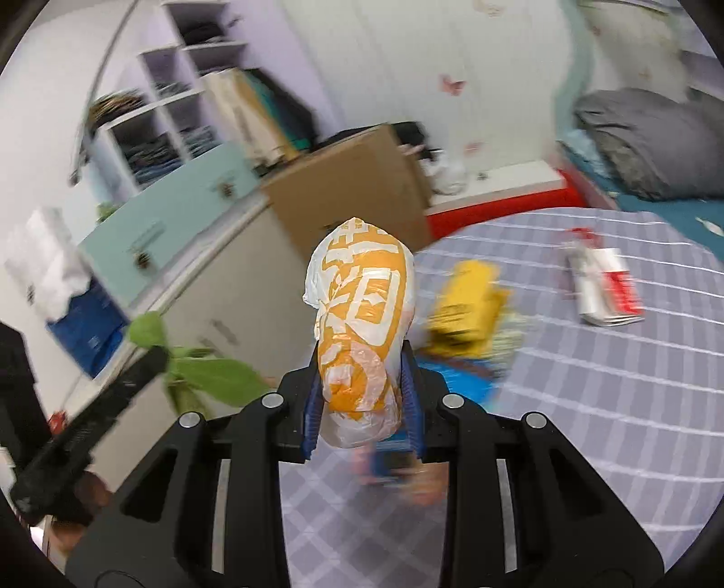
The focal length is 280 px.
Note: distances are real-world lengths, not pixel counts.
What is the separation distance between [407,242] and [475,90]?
89.5 centimetres

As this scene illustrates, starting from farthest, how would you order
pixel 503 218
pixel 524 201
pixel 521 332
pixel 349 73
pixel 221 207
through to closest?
pixel 349 73 > pixel 524 201 > pixel 221 207 > pixel 503 218 > pixel 521 332

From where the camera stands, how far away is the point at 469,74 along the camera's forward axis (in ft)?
3.310

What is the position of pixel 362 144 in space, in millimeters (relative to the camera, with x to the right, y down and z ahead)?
(-4, -390, 741)

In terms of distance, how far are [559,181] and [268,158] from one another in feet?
4.115

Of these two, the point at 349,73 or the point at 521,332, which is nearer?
the point at 521,332

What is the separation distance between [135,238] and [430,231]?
3.677ft

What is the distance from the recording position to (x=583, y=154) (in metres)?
0.873

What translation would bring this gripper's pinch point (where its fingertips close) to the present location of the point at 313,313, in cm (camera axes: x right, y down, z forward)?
(-21.1, 10.4, 102.1)

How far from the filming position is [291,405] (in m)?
0.078

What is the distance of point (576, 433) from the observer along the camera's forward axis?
0.132m

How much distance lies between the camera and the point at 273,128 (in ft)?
3.259

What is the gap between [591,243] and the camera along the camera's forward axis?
199 mm

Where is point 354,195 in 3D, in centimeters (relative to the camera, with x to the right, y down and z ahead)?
(-3.1, -26.8, 86.4)

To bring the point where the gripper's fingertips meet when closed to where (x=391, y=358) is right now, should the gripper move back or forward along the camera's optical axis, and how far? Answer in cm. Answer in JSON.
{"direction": "back", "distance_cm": 2.9}

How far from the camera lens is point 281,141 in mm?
1024

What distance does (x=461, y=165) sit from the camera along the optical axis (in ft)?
4.049

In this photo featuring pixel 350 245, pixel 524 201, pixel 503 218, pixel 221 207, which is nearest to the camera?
pixel 350 245

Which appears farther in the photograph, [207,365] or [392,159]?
[392,159]

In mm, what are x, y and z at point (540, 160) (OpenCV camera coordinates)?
(923, -622, 1152)

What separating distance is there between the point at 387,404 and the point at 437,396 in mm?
23

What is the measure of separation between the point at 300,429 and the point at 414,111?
4.884ft

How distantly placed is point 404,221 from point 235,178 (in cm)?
66.1

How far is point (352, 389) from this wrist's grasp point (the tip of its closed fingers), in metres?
0.041

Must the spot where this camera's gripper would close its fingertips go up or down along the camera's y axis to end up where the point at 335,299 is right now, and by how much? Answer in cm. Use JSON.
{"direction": "up", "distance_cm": 2.8}

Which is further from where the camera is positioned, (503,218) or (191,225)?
(191,225)

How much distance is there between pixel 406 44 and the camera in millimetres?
987
